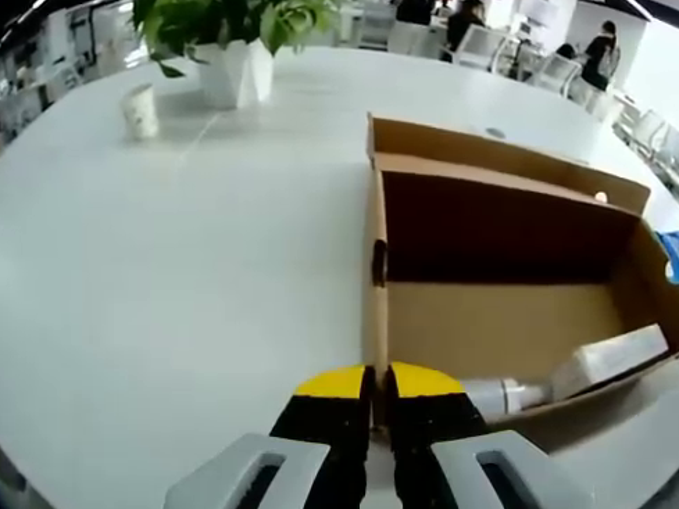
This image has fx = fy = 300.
depth at pixel [349, 17] ... 2344 mm
pixel [464, 7] depth (from camera) ... 1833 mm
depth difference (pixel [422, 95] farther than pixel [358, 397]) ... 449 mm
pixel [274, 53] depth ... 313 mm
depth to pixel [170, 371] ... 182 mm
pixel [464, 7] → pixel [170, 371] length ... 3155 mm
pixel [358, 397] distance from pixel [378, 459] ... 106 mm
pixel [378, 459] depth value ... 151 mm
